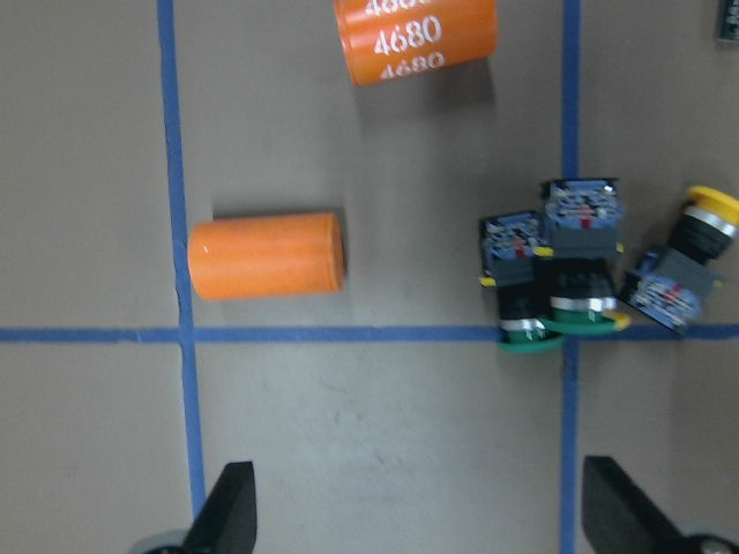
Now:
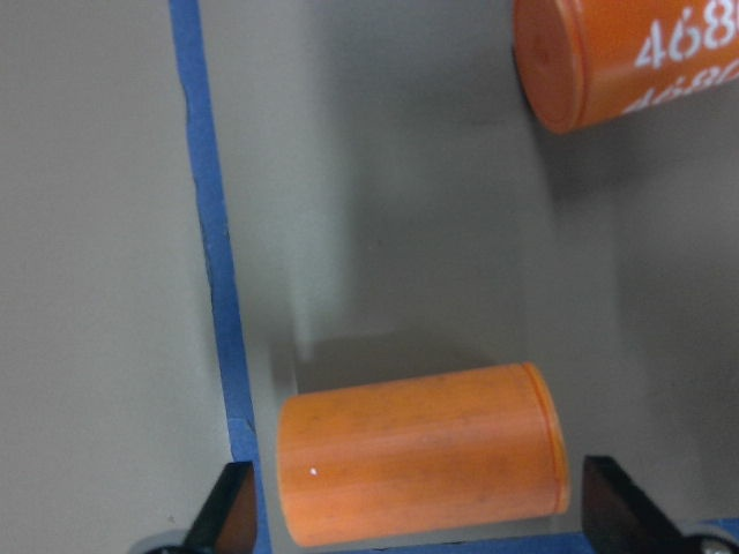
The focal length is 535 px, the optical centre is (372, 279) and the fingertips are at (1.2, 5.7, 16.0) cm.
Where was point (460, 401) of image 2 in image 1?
[287, 226]
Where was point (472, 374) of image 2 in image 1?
[298, 215]
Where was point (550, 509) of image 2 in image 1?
[324, 279]
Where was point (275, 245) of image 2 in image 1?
[206, 140]
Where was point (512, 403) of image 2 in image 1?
[311, 228]
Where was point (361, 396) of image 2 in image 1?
[239, 222]
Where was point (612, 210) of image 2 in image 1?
[394, 135]
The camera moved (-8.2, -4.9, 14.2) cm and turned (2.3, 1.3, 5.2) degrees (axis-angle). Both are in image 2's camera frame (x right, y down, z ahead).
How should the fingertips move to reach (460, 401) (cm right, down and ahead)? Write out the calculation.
Match in image 1: (287, 226)
Lens distortion: small
Corrected for the turn = (287, 226) rotated by (-2.3, -1.3, -5.2) degrees = (271, 256)
Disparity in x = 271 − 460 = -189 px
Pixels from centre = 271 − 372 = -101 px
Depth = (focal length × move right − pixels from centre × move ahead) / disparity = (535 × (-8.2) − (-101) × 14.2) / (-189) = (-4387 − (-1434.2)) / (-189) = -2952.8 / (-189) = 15.6 cm
Right of the camera = (x − centre x) × depth / focal length = (460 − 372) × 15.6 / 535 = 2.6 cm
Down from the camera = (y − centre y) × depth / focal length = (401 − 279) × 15.6 / 535 = 3.6 cm
Offset = (right, down, depth) − fingertips = (2.6, 3.6, 15.6) − (1.2, 5.7, 16.0) = (1.4, -2.1, -0.4) cm
If I closed now, would that point be between the fingertips? no
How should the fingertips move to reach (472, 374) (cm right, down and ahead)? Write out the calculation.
Match in image 1: (298, 215)
Lens distortion: small
Corrected for the turn = (298, 215) rotated by (-2.3, -1.3, -5.2) degrees = (281, 244)
Disparity in x = 281 − 472 = -191 px
Pixels from centre = 281 − 372 = -91 px
Depth = (focal length × move right − pixels from centre × move ahead) / disparity = (535 × (-8.2) − (-91) × 14.2) / (-191) = (-4387 − (-1292.2)) / (-191) = -3094.8 / (-191) = 16.2 cm
Right of the camera = (x − centre x) × depth / focal length = (472 − 372) × 16.2 / 535 = 3.0 cm
Down from the camera = (y − centre y) × depth / focal length = (374 − 279) × 16.2 / 535 = 2.9 cm
Offset = (right, down, depth) − fingertips = (3.0, 2.9, 16.2) − (1.2, 5.7, 16.0) = (1.8, -2.8, 0.2) cm
If I closed now, would that point be between the fingertips? no
